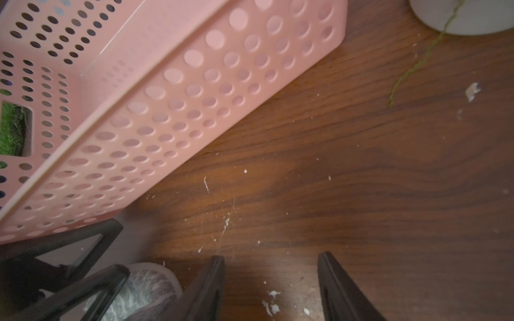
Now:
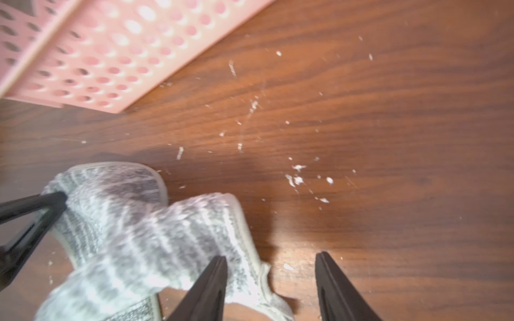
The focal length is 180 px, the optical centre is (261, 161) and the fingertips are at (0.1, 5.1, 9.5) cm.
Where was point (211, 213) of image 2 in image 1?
out of view
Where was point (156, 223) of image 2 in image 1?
out of view
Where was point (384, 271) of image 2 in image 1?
out of view
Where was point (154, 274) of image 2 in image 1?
out of view
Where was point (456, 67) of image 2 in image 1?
[416, 192]
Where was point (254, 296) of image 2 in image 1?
out of view
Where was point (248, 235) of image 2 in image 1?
out of view
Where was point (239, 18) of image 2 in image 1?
[211, 137]
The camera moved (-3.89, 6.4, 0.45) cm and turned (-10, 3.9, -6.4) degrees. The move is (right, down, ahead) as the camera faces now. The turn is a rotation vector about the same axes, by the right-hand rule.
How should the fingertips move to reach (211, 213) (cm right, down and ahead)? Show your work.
Match in image 1: out of view, so can't triangulate
Estimated depth ≈ 12.5 cm
Right of the camera ≈ -3.5 cm
Down from the camera ≈ 3.4 cm
From the fingertips = (right, down, depth) − fingertips = (-3.5, 3.4, 12.5) − (0.1, 5.1, 9.5) = (-3.6, -1.7, 3.0) cm
Between the fingers? no
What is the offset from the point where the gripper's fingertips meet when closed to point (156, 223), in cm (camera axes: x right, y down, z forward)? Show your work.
Match in image 1: out of view, so can't triangulate
Estimated depth ≈ 12.9 cm
Right of the camera ≈ -7.5 cm
Down from the camera ≈ 4.2 cm
From the fingertips = (right, down, depth) − fingertips = (-7.5, 4.2, 12.9) − (0.1, 5.1, 9.5) = (-7.6, -0.9, 3.4) cm
Between the fingers? no
